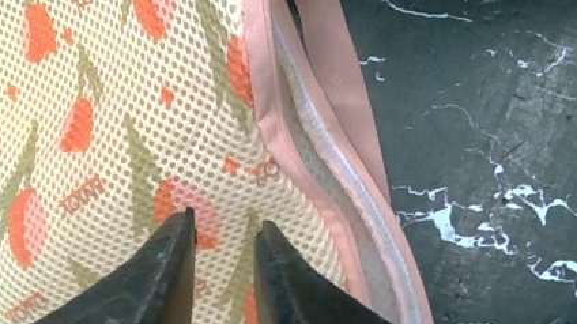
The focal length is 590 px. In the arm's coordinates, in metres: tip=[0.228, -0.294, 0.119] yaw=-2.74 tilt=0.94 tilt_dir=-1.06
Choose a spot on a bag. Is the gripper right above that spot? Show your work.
Bag: at (138, 98)
Where the gripper would land: (264, 216)
Error right in the image ≈ -0.037 m
Error up in the image ≈ 0.042 m
Image right, in the arm's axes = (cos(yaw), sin(yaw)) = (cos(-2.74), sin(-2.74)) = (-0.920, -0.391)
Image up, in the arm's axes = (-sin(yaw), cos(yaw)) = (0.391, -0.920)
Move = error right × image right + error up × image up = -0.037 × (-0.920, -0.391) + 0.042 × (0.391, -0.920) = (0.050, -0.024) m
New position = tip + move = (0.228, -0.294) + (0.050, -0.024) = (0.278, -0.318) m
Distance to move = √(0.050² + (-0.024)²) = 0.055 m
Lined up (within 0.02 m)? 0.055 ≥ 0.02, so no
